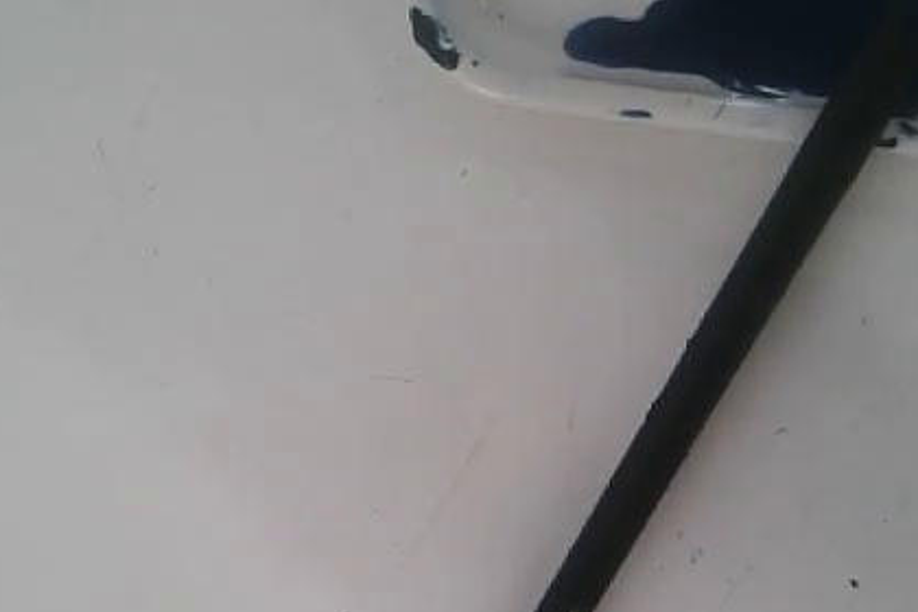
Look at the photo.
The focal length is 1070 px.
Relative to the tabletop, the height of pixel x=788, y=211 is 1.5 cm.
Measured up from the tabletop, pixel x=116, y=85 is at 0.0 cm.
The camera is 23.8 cm above the tabletop.
